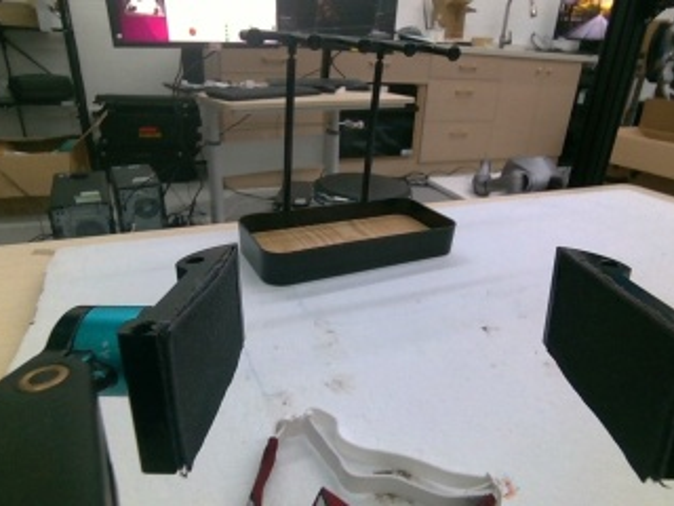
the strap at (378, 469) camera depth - 0.7ft
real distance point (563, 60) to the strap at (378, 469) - 12.5ft
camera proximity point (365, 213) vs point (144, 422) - point (144, 422)
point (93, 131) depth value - 8.3ft
